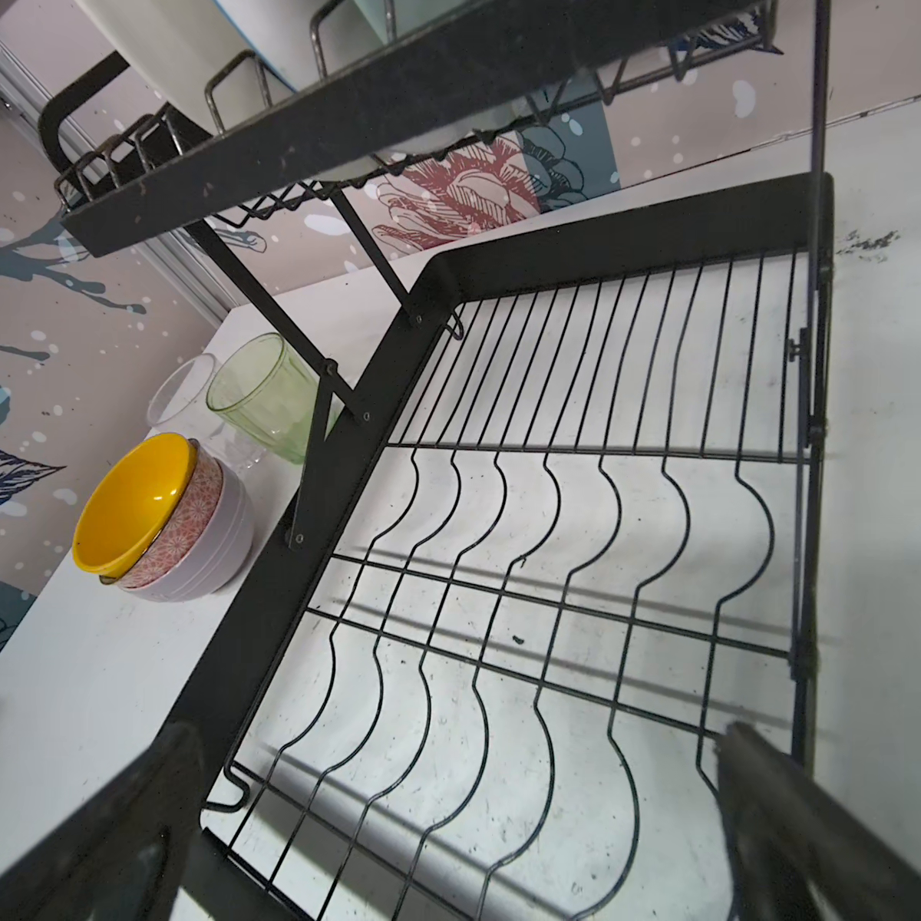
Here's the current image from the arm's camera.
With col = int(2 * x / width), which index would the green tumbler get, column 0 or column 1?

column 0

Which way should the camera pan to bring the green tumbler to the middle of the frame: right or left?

left

